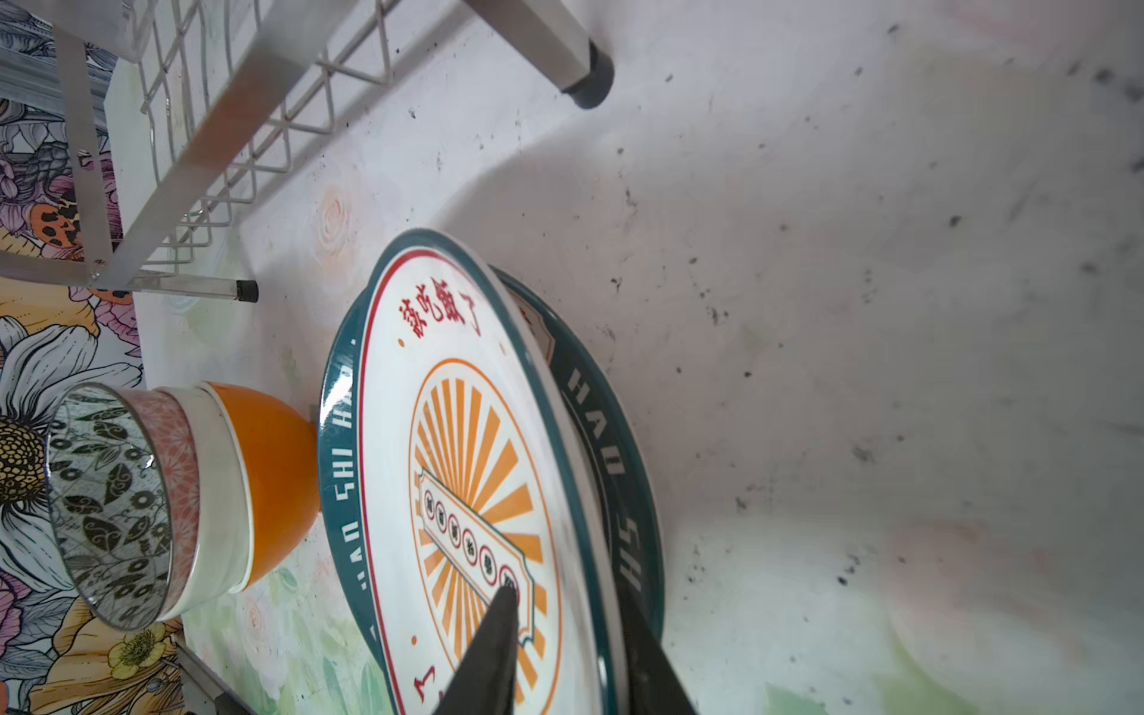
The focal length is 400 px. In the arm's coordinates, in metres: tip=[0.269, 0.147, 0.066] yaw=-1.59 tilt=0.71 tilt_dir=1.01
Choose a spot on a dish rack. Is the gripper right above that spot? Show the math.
Dish rack: pixel (244, 75)
Spot straight below the gripper: (651, 516)
Offset right in the picture ≈ -0.076 m
Offset up in the picture ≈ 0.120 m
Picture right, in the arm's axes = (cos(yaw), sin(yaw)) = (cos(-1.59), sin(-1.59)) = (-0.019, -1.000)
Picture up, in the arm's axes = (-sin(yaw), cos(yaw)) = (1.000, -0.019)
Move = offset right · picture right + offset up · picture up = -0.076 · (-0.019, -1.000) + 0.120 · (1.000, -0.019) = (0.121, 0.074) m
Goal = tip + move = (0.269, 0.147) + (0.121, 0.074) = (0.390, 0.221) m
Distance to move = √(0.121² + 0.074²) = 0.142 m
Lined up (within 0.02 m)? 0.142 ≥ 0.02, so no
